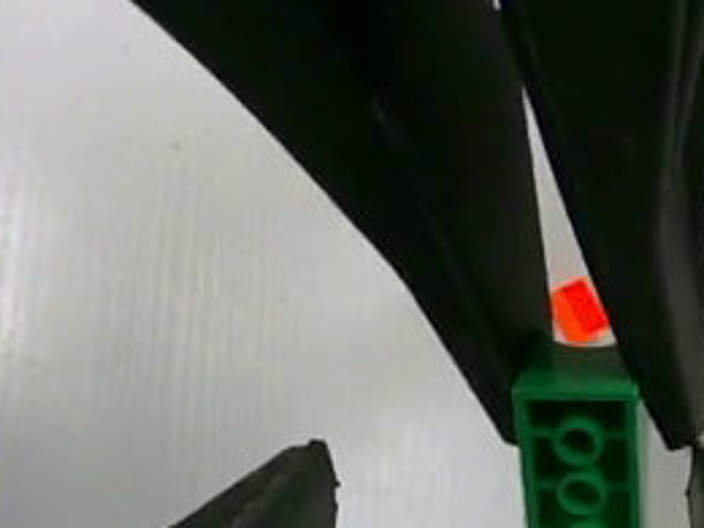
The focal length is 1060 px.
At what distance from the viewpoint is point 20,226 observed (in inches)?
14.31

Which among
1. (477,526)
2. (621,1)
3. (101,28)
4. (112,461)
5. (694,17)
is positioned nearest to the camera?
(621,1)

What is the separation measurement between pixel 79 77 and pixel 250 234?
0.256 feet

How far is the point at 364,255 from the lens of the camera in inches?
15.98

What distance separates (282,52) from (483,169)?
37mm

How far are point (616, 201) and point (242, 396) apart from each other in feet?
0.873

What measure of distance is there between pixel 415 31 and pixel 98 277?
263 millimetres

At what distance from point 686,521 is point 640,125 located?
342 mm

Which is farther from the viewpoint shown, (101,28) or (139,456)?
(101,28)

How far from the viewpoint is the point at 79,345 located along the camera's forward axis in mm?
354

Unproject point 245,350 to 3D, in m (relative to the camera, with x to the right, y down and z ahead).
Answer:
(-0.035, 0.030, 0.373)

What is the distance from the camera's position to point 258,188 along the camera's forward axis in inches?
15.83

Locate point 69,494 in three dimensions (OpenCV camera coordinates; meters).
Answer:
(-0.083, 0.069, 0.333)

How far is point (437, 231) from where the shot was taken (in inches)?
4.80

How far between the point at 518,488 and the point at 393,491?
0.050 m

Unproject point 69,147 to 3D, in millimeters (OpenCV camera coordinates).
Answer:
(-92, -38, 382)

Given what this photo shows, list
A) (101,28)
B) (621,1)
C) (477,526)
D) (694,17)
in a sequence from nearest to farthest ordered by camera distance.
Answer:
(621,1), (694,17), (477,526), (101,28)

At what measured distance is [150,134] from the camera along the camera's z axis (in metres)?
0.396

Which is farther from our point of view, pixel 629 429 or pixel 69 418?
pixel 69 418

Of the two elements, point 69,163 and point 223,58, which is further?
point 69,163

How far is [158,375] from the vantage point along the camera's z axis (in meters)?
0.359

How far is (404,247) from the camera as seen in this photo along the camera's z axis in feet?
0.409

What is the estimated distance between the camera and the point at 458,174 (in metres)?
0.126
